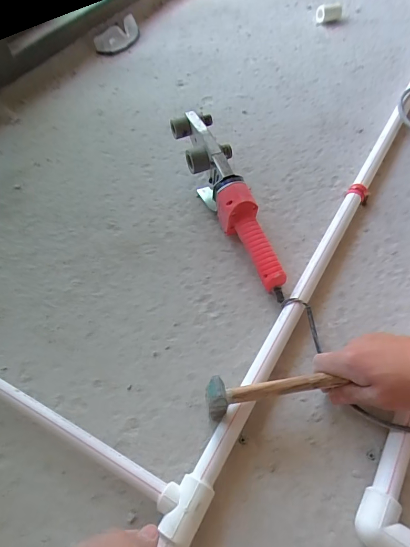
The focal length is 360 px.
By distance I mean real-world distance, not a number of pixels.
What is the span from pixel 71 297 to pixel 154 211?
0.202 m

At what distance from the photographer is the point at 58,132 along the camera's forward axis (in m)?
0.770

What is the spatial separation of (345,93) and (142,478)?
0.804m

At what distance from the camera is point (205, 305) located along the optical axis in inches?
20.47

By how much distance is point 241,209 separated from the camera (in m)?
0.527

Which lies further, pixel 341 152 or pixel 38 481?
pixel 341 152

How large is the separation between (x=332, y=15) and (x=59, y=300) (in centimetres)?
99.6

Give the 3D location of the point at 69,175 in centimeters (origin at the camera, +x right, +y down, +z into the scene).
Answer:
(-26.1, -18.9, 69.0)

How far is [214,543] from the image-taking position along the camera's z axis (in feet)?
1.217

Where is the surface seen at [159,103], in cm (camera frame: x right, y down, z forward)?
(-10.3, -38.4, 80.6)

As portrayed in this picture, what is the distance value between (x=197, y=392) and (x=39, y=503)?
212mm

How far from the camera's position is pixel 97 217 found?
2.045 ft

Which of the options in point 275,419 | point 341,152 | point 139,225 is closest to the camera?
point 275,419

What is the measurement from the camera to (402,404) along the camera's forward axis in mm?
361

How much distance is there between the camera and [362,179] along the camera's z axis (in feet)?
2.022

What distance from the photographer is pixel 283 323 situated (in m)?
0.471

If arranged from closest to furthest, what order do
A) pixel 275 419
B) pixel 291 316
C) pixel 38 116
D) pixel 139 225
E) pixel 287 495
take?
pixel 287 495 → pixel 275 419 → pixel 291 316 → pixel 139 225 → pixel 38 116

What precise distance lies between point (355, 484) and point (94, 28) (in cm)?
108.9

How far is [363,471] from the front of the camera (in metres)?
0.397

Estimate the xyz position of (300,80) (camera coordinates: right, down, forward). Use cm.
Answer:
(21.3, -43.0, 79.5)

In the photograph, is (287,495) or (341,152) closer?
(287,495)

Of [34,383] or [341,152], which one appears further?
[341,152]

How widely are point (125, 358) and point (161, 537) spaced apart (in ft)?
0.682
